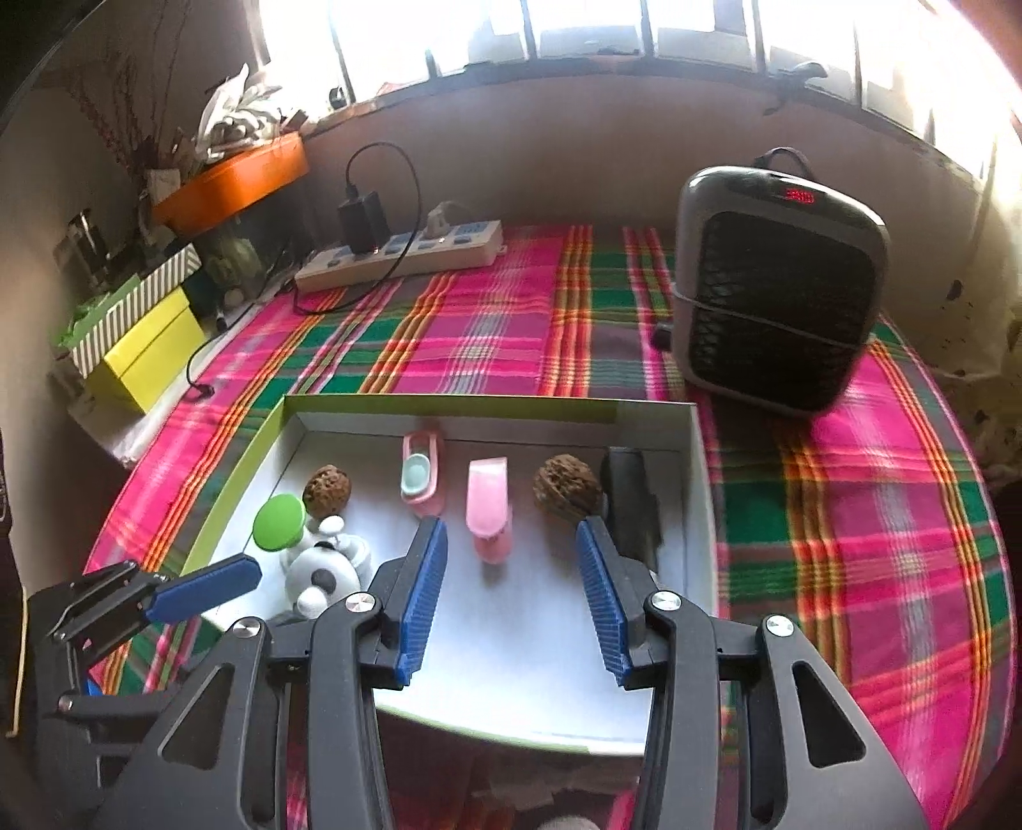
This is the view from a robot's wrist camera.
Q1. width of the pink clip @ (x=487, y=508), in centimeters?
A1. 1.9

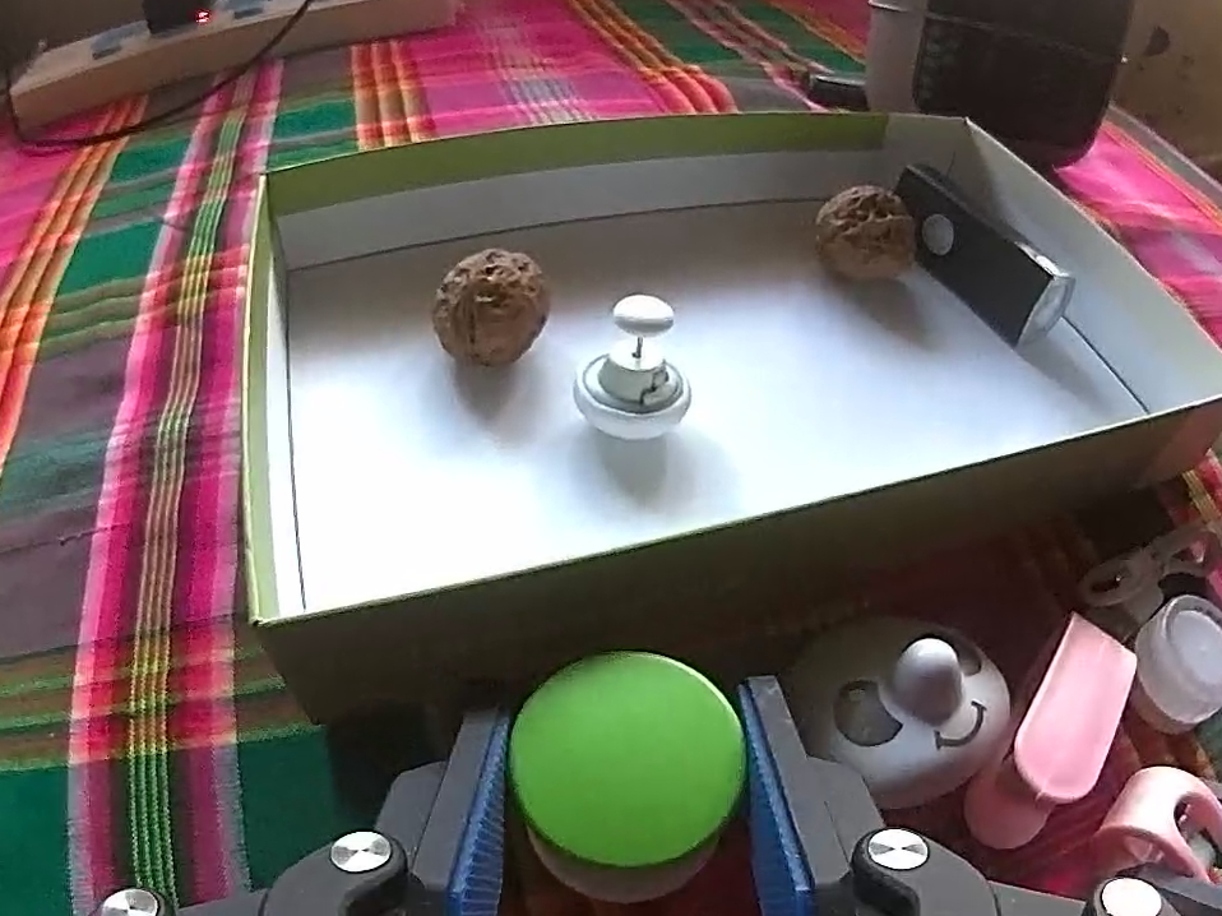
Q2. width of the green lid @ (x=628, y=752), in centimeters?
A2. 3.2

